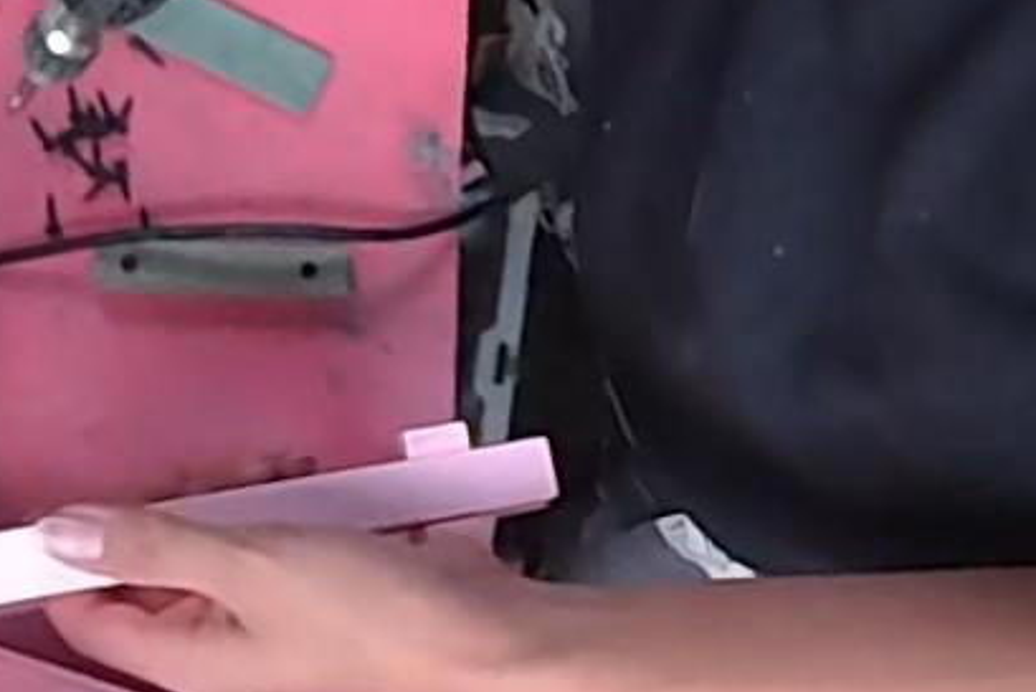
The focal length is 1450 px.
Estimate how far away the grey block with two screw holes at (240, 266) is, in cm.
63.0
